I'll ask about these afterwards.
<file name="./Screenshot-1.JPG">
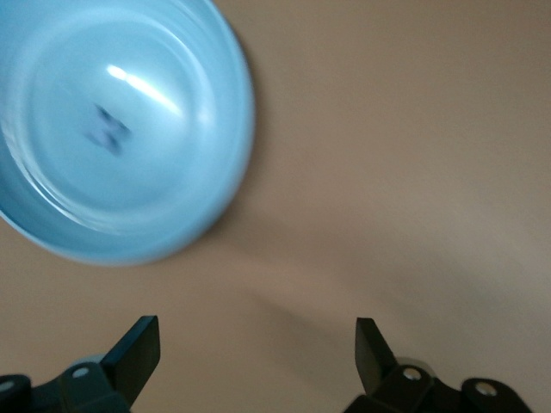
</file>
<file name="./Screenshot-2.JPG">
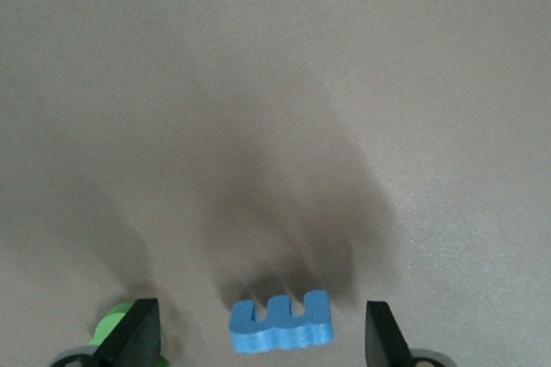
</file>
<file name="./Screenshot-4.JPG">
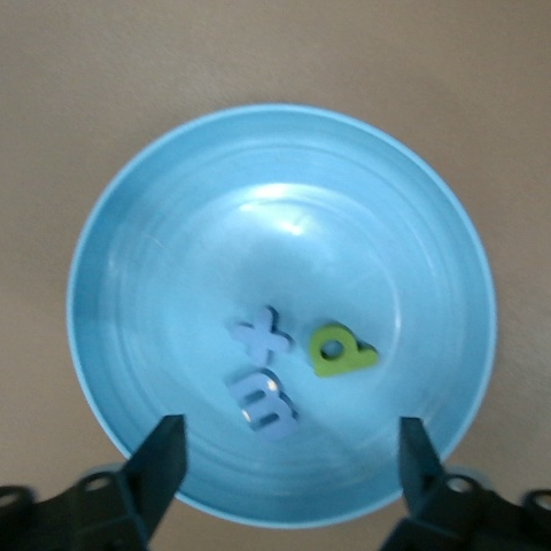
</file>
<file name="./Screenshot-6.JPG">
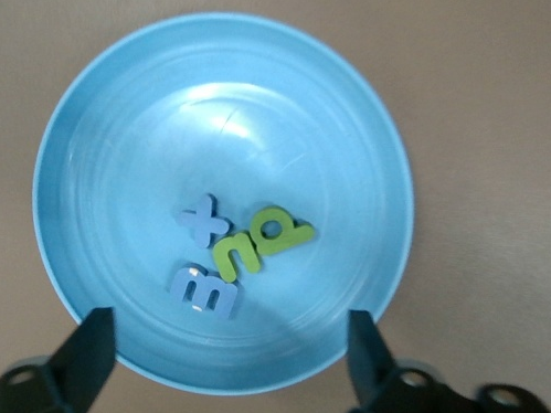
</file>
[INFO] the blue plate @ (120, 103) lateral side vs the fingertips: left
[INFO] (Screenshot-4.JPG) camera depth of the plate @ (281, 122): 19.9 centimetres
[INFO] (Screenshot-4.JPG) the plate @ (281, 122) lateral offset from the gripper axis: 0.7 centimetres to the left
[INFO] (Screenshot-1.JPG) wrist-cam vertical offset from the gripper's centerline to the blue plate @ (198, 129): 11.1 centimetres up
